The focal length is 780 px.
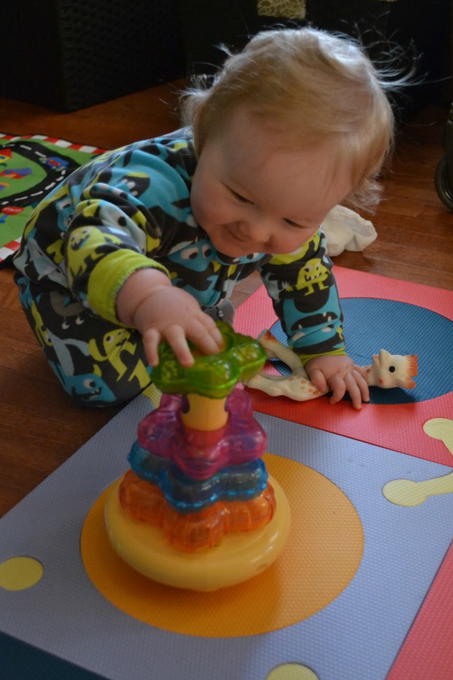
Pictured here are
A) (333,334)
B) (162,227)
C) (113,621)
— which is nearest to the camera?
(113,621)

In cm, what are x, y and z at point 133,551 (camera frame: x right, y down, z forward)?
(-9, 19, 72)

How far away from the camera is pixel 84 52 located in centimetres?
207

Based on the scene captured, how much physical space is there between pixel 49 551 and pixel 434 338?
63 centimetres

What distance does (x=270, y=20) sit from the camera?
1.78m

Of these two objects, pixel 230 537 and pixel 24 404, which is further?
pixel 24 404

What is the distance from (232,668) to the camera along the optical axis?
2.21 feet

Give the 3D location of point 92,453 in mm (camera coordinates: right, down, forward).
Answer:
(-155, 131, 909)

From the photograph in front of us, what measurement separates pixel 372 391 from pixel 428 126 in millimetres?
1201

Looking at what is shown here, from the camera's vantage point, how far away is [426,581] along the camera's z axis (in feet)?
2.49

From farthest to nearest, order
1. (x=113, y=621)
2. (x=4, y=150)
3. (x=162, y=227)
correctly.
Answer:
(x=4, y=150), (x=162, y=227), (x=113, y=621)

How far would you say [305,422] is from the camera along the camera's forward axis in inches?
38.3

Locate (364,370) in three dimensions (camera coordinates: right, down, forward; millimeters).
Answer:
(183, 40, 1038)

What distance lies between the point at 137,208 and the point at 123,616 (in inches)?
16.1

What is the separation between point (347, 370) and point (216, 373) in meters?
0.42

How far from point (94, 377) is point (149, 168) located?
267 millimetres

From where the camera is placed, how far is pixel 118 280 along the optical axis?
0.68m

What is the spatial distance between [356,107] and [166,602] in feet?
1.68

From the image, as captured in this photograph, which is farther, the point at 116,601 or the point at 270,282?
the point at 270,282

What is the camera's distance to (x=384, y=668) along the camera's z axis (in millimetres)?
676

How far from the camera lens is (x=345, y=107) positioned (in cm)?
77

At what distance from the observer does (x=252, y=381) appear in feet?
3.34
